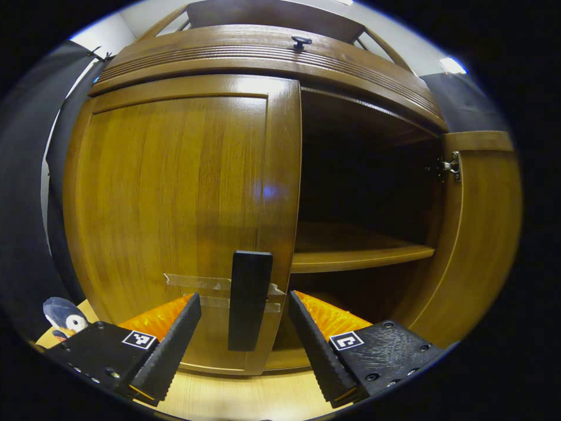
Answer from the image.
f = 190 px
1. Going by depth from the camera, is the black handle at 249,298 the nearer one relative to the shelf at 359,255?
Yes.
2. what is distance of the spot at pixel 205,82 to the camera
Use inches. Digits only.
5.1
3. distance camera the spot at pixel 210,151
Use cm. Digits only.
14.8
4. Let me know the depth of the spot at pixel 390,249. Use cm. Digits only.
23.9
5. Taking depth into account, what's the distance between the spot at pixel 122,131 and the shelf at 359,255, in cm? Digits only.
30.8
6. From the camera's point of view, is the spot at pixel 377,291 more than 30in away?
No.
